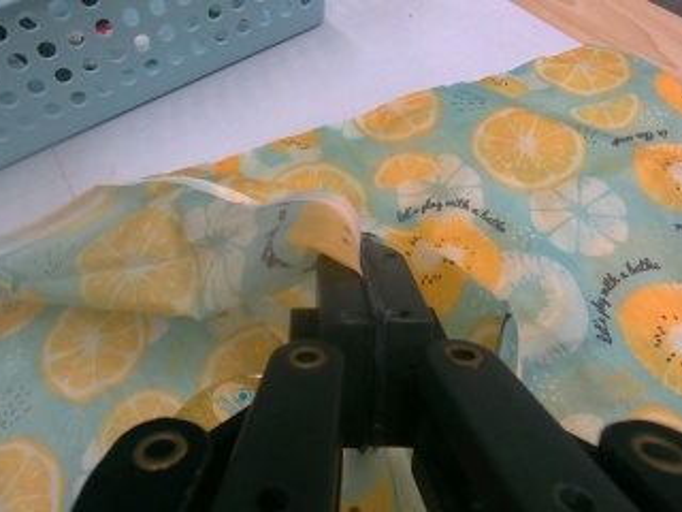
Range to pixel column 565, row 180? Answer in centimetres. 22.5cm or so.
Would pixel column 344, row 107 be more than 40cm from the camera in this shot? no
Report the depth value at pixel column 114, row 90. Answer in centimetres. I'd say 25.3cm.
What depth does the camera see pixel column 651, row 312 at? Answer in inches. Around 7.6in.
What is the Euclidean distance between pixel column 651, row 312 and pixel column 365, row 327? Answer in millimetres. Looks like 164mm.
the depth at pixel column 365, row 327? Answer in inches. About 3.3in from the camera.
